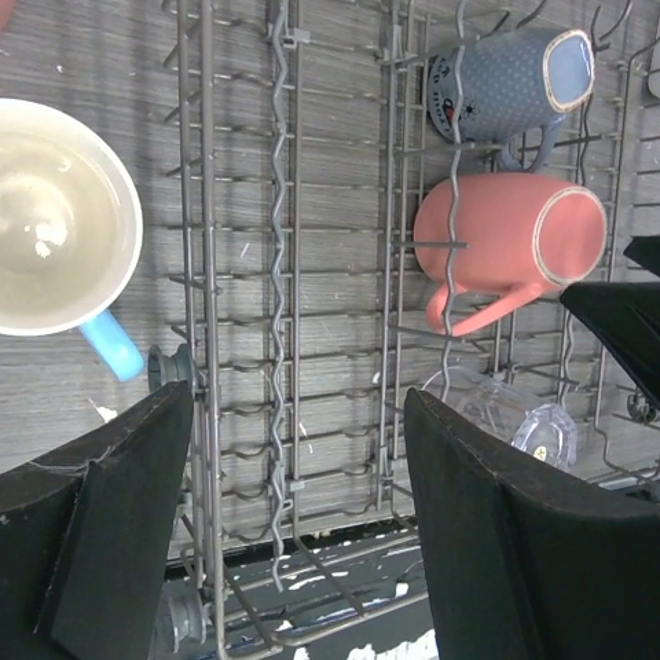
Q1. Seen from the camera, to align the gripper with the grey-blue mug @ (x=510, y=85), should I move the gripper left or right?
1) right
2) left
A1. 1

Q2. If the pink mug @ (x=503, y=248)'s image x-coordinate (increasing rightward) were mistakenly reported using the light blue mug @ (x=13, y=219)'s, would the value be too small or too large?
1) too large
2) too small
A2. 2

Q3. Sweeping across the image from its left edge, which of the pink mug @ (x=503, y=248) or the light blue mug @ (x=13, y=219) would the gripper draw level with first?
1) the light blue mug
2) the pink mug
A3. 1

